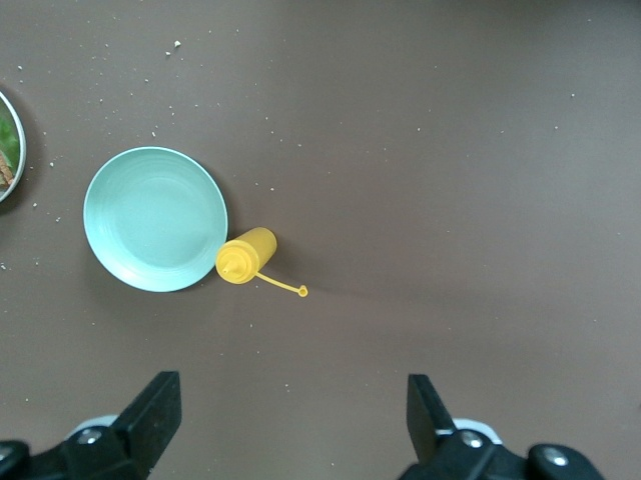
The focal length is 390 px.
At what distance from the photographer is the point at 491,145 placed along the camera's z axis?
524 millimetres

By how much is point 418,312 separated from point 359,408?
175mm

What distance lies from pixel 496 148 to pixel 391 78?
17.1cm

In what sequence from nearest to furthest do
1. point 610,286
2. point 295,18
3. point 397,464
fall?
point 295,18 < point 610,286 < point 397,464

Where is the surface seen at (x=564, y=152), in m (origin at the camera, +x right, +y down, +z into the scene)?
(0.329, -0.122, 0.524)

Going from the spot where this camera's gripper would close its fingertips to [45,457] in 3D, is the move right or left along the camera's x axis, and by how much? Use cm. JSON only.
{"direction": "left", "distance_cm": 6.4}

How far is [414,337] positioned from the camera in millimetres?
569

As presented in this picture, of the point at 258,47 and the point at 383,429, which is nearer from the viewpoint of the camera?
the point at 258,47

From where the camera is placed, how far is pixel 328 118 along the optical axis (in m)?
0.521

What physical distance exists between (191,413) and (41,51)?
55.5 centimetres

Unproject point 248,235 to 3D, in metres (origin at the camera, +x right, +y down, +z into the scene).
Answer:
(-0.090, -0.008, 0.470)

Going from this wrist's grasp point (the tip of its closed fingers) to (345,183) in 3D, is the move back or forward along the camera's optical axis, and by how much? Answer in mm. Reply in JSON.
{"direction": "forward", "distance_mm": 371}

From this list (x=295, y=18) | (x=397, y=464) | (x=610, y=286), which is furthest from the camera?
(x=397, y=464)

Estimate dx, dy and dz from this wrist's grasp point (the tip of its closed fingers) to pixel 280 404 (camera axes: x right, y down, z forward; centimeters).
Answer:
(-5.4, 18.9, 42.6)

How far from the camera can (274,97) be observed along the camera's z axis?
0.518m

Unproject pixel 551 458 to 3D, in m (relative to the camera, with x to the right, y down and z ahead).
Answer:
(0.056, 0.053, 0.094)

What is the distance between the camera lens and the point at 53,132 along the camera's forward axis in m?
0.530

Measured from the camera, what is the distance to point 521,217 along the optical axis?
53.9cm

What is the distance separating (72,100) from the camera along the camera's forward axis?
1.715 feet

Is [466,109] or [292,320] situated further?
[292,320]

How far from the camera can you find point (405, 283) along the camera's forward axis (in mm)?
556

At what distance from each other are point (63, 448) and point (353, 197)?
1.524 ft

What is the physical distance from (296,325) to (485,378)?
0.294m

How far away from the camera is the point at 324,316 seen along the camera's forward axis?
0.565 meters

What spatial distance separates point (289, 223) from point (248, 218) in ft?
0.191

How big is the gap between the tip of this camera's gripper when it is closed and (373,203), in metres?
0.400

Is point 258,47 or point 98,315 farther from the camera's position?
point 98,315
